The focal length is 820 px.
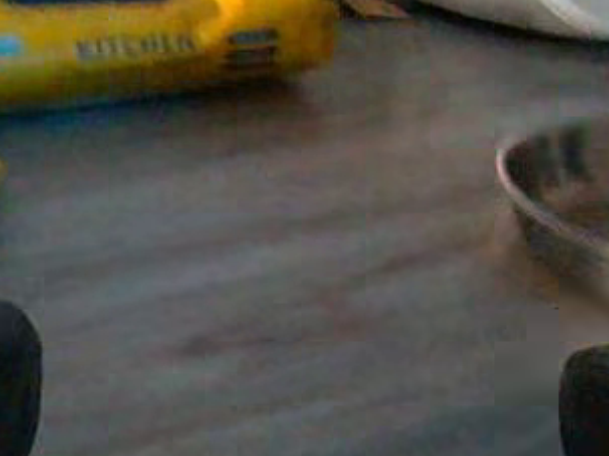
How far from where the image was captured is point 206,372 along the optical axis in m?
0.22

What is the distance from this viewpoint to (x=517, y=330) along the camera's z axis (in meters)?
0.25

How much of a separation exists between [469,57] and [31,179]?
0.35m

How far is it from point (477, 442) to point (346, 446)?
0.03 metres

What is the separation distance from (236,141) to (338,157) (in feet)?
0.17

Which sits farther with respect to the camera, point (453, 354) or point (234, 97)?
point (234, 97)

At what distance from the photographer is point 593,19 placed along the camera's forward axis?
0.58m

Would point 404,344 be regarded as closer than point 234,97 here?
Yes

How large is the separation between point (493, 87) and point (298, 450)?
368mm

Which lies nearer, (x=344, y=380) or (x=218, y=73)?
(x=344, y=380)

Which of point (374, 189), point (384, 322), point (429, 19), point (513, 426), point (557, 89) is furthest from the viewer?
point (429, 19)

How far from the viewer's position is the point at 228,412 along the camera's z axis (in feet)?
0.68

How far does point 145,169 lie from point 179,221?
0.06 meters

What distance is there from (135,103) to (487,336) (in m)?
0.27

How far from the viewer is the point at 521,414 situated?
21.6cm

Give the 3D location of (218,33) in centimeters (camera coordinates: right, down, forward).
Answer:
(-4.5, -10.1, 43.4)

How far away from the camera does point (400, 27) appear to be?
661mm

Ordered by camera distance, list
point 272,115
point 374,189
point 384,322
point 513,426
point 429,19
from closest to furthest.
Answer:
point 513,426
point 384,322
point 374,189
point 272,115
point 429,19

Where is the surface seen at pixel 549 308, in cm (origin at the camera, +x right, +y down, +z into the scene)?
(7.9, 2.7, 26.8)

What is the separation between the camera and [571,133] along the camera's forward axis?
0.33 meters

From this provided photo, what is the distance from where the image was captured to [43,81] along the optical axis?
0.40 metres

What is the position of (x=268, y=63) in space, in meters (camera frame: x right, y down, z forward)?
(-0.020, -0.090, 0.459)

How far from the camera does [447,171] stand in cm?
37.5
